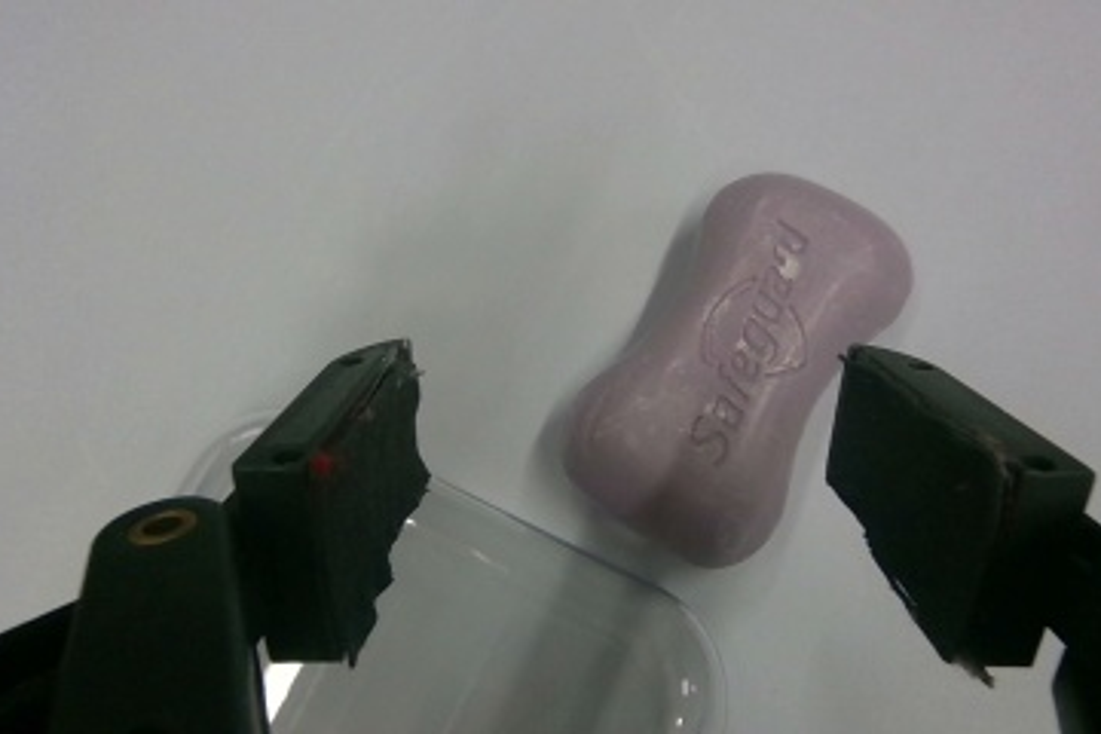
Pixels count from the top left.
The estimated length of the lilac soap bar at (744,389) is 9 centimetres.
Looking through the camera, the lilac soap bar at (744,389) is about 14 centimetres away.
